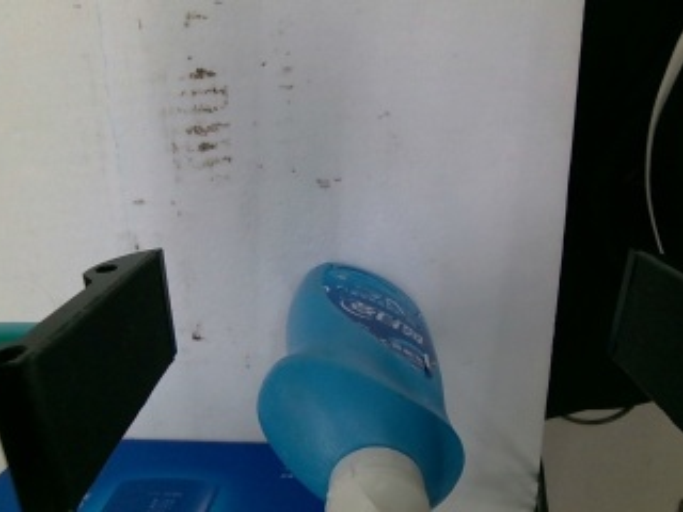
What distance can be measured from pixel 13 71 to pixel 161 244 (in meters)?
0.140

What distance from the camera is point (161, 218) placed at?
316mm

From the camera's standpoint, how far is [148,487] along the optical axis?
30.4cm

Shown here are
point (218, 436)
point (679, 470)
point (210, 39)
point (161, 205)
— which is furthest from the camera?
point (679, 470)

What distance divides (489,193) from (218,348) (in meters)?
0.219

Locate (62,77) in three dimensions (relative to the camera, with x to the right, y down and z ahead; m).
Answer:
(-0.177, -0.114, 0.297)

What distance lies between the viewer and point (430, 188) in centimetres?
30.6

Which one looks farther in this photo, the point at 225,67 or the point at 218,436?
the point at 218,436

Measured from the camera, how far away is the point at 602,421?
1118mm

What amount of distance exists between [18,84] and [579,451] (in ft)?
4.356

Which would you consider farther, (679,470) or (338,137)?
(679,470)

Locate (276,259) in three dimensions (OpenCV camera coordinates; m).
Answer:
(-0.045, 0.002, 0.320)

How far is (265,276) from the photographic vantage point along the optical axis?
32.3cm

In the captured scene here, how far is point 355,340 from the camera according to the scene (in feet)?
0.692

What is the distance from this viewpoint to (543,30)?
0.283 metres

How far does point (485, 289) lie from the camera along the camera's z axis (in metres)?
0.321

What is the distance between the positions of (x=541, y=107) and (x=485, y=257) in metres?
0.103

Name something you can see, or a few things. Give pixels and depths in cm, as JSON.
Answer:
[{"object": "bottle", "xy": [368, 385], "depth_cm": 16.9}]
